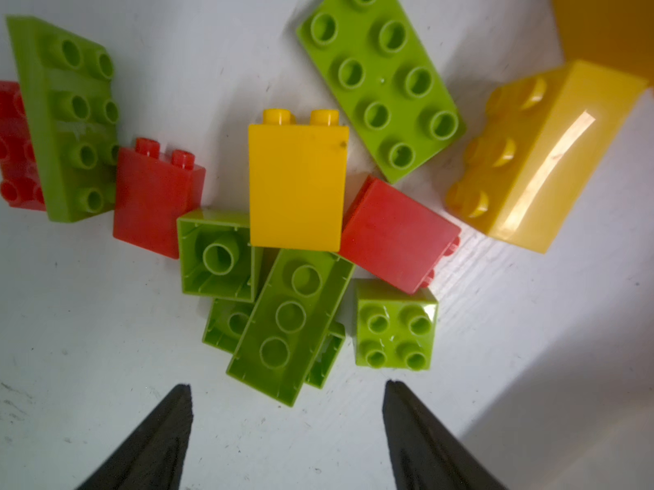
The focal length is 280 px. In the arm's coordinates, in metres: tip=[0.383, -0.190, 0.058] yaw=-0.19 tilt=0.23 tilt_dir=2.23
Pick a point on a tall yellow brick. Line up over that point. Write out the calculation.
Tall yellow brick: pixel (296, 187)
Spot straight below the gripper: (298, 346)
Offset right in the picture ≈ 0.000 m
Offset up in the picture ≈ 0.065 m
Picture right, in the arm's axes = (cos(yaw), sin(yaw)) = (cos(-0.19), sin(-0.19)) = (0.982, -0.189)
Picture up, in the arm's axes = (-sin(yaw), cos(yaw)) = (0.189, 0.982)
Move = offset right × picture right + offset up × picture up = 0.000 × (0.982, -0.189) + 0.065 × (0.189, 0.982) = (0.012, 0.064) m
Target = tip + move = (0.383, -0.190) + (0.012, 0.064) = (0.395, -0.126) m
Length of the move = √(0.012² + 0.064²) = 0.065 m
Lined up before the move (within 0.02 m)? 0.065 ≥ 0.02, so no
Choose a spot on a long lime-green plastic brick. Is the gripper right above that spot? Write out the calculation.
Long lime-green plastic brick: pixel (290, 323)
Spot straight below the gripper: (298, 346)
Offset right in the picture ≈ -0.004 m
Offset up in the picture ≈ 0.009 m
Picture right, in the arm's axes = (cos(yaw), sin(yaw)) = (cos(-0.19), sin(-0.19)) = (0.982, -0.189)
Picture up, in the arm's axes = (-sin(yaw), cos(yaw)) = (0.189, 0.982)
Move = offset right × picture right + offset up × picture up = -0.004 × (0.982, -0.189) + 0.009 × (0.189, 0.982) = (-0.002, 0.010) m
Target = tip + move = (0.383, -0.190) + (-0.002, 0.010) = (0.381, -0.180) m
Length of the move = √((-0.002)² + 0.010²) = 0.010 m
Lined up (within 0.02 m)? 0.010 < 0.02, so yes
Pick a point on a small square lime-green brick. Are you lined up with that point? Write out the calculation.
Small square lime-green brick: pixel (396, 329)
Spot straight below the gripper: (298, 346)
Offset right in the picture ≈ 0.041 m
Offset up in the picture ≈ 0.009 m
Picture right, in the arm's axes = (cos(yaw), sin(yaw)) = (cos(-0.19), sin(-0.19)) = (0.982, -0.189)
Picture up, in the arm's axes = (-sin(yaw), cos(yaw)) = (0.189, 0.982)
Move = offset right × picture right + offset up × picture up = 0.041 × (0.982, -0.189) + 0.009 × (0.189, 0.982) = (0.042, 0.001) m
Target = tip + move = (0.383, -0.190) + (0.042, 0.001) = (0.425, -0.189) m
Length of the move = √(0.042² + 0.001²) = 0.042 m
Lined up (within 0.02 m)? 0.042 ≥ 0.02, so no
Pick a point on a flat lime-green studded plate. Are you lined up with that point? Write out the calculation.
Flat lime-green studded plate: pixel (378, 85)
Spot straight below the gripper: (298, 346)
Offset right in the picture ≈ 0.026 m
Offset up in the picture ≈ 0.097 m
Picture right, in the arm's axes = (cos(yaw), sin(yaw)) = (cos(-0.19), sin(-0.19)) = (0.982, -0.189)
Picture up, in the arm's axes = (-sin(yaw), cos(yaw)) = (0.189, 0.982)
Move = offset right × picture right + offset up × picture up = 0.026 × (0.982, -0.189) + 0.097 × (0.189, 0.982) = (0.044, 0.090) m
Target = tip + move = (0.383, -0.190) + (0.044, 0.090) = (0.427, -0.100) m
Length of the move = √(0.044² + 0.090²) = 0.100 m
Lined up (within 0.02 m)? 0.100 ≥ 0.02, so no
